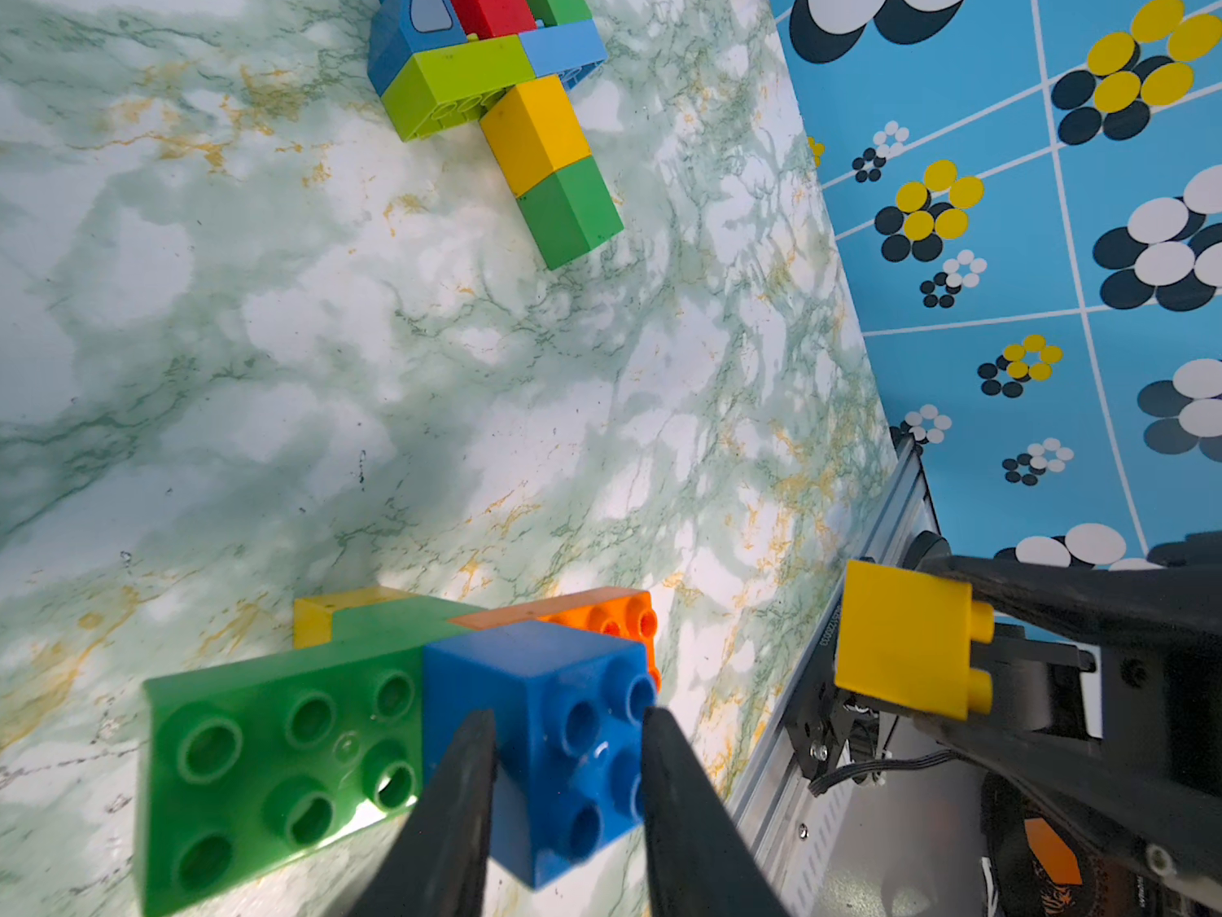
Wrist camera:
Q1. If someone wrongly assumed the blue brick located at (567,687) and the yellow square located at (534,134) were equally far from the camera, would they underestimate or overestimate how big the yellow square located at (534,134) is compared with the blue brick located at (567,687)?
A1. underestimate

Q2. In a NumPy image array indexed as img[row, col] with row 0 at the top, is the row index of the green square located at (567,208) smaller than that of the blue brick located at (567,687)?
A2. yes

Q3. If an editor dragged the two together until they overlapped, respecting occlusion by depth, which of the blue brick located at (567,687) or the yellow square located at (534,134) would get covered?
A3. the yellow square

